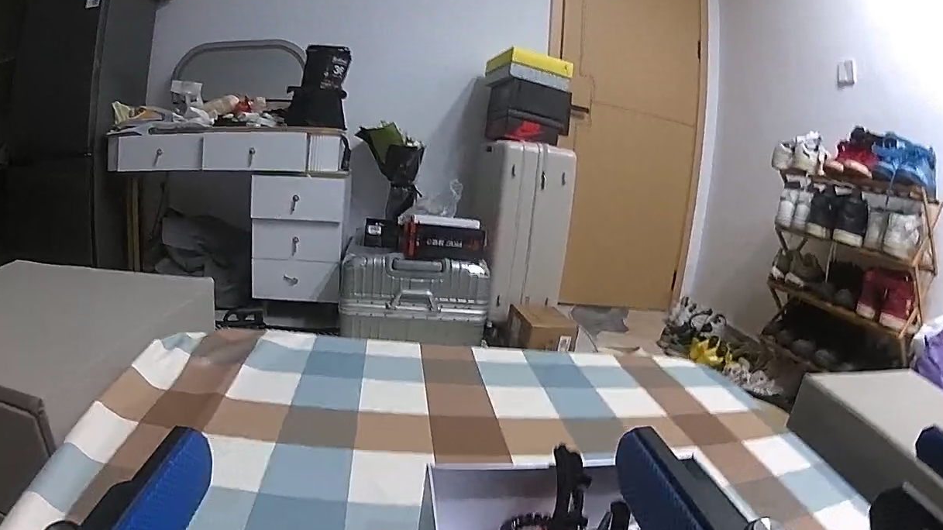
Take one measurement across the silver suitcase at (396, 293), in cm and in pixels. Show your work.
Actual size ≈ 47.1 cm
Opposite edges: (341, 289), (488, 300)
Size in the image = sqrt((488 - 341)^2 + (300 - 289)^2) = 147 px
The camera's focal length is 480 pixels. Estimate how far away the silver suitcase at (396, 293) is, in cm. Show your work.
Distance from the camera = focal length * actual size / size in the image = 480 * 47.1 / 147 = 153.8 cm
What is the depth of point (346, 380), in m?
0.481
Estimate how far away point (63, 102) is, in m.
1.399
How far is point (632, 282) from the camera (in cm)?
230.6
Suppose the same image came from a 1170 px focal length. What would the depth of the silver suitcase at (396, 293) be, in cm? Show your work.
Distance from the camera = focal length * actual size / size in the image = 1170 * 47.1 / 147 = 374.9 cm
